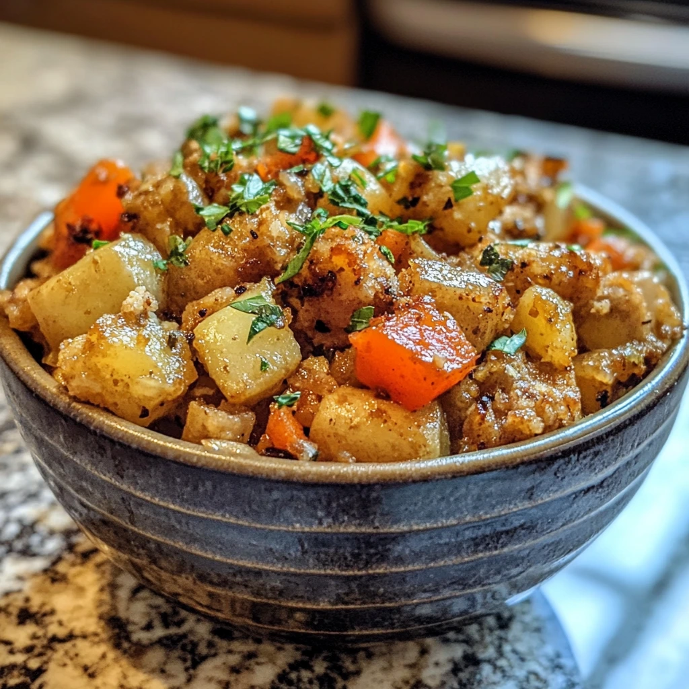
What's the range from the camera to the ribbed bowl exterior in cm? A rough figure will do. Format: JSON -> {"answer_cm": 27}
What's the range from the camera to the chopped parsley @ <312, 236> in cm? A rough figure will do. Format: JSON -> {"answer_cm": 31}
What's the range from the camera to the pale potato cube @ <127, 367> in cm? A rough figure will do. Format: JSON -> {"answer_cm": 29}
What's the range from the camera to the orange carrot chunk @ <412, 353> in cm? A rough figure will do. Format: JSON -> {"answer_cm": 29}
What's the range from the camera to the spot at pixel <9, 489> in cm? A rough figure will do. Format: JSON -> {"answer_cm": 38}
